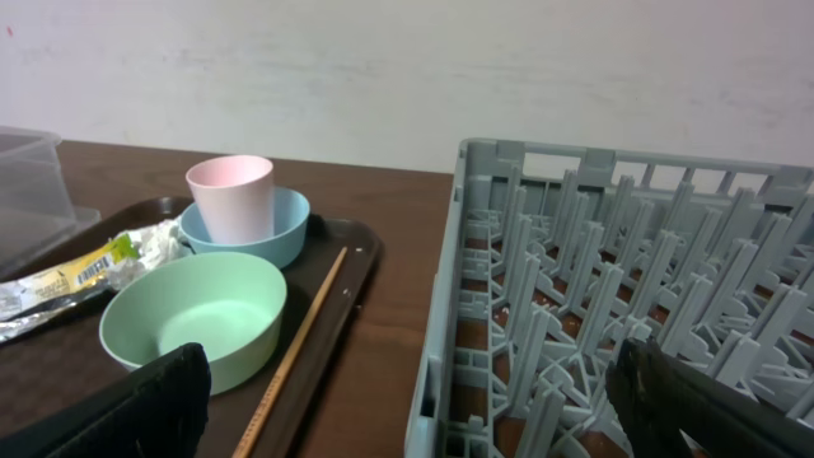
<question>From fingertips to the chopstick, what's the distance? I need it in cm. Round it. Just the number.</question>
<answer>20</answer>
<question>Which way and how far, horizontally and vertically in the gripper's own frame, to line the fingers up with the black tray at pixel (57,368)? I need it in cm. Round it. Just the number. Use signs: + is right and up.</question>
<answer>[-25, -14]</answer>
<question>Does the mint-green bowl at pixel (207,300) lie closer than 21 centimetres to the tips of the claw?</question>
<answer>No</answer>
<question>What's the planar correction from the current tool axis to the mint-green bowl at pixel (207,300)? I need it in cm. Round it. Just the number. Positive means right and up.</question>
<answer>[-16, -12]</answer>
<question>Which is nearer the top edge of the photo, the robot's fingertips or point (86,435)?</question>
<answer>The robot's fingertips</answer>
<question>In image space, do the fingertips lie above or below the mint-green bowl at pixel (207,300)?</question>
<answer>Below</answer>
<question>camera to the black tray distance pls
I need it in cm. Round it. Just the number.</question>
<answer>29</answer>
